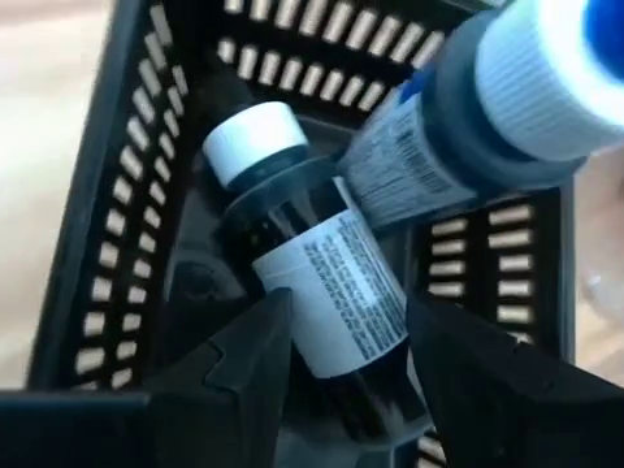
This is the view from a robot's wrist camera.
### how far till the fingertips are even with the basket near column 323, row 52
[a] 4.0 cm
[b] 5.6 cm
a

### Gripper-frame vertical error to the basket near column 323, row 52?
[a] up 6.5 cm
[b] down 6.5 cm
a

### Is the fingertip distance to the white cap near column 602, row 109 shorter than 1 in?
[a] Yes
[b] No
b

